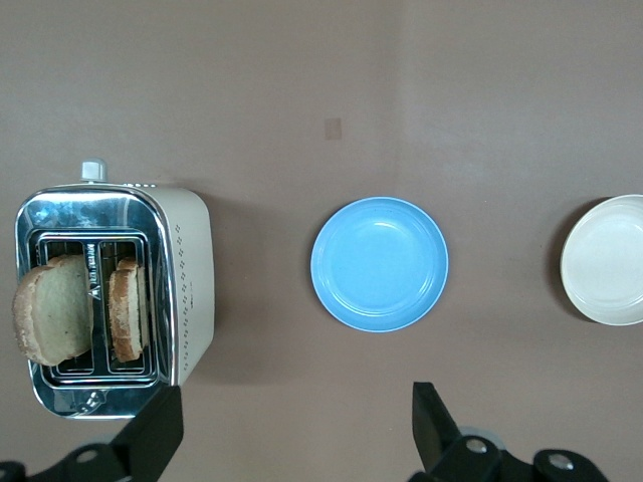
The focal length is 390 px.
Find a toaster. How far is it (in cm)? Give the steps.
Pixel: (103, 221)
Endpoints: (110, 184), (124, 417)
Span in the image = sqrt((124 - 110)**2 + (417 - 184)**2) = 233 px
Actual span ~ 24.6 cm
Depth = focal length * actual span / span in the image = 390 * 24.6 / 233 = 41.2 cm
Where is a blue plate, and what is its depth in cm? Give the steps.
Pixel: (380, 256)
Endpoints: (311, 264), (447, 264)
Span in the image = 447 - 311 = 136 px
Actual span ~ 19.7 cm
Depth = focal length * actual span / span in the image = 390 * 19.7 / 136 = 56.5 cm
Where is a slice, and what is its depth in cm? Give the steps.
Pixel: (52, 320)
Endpoints: (48, 261), (55, 364)
Span in the image = sqrt((55 - 48)**2 + (364 - 261)**2) = 103 px
Actual span ~ 10.1 cm
Depth = focal length * actual span / span in the image = 390 * 10.1 / 103 = 38.2 cm
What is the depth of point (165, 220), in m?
0.394
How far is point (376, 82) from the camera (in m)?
0.547
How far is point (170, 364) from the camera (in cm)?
40.9
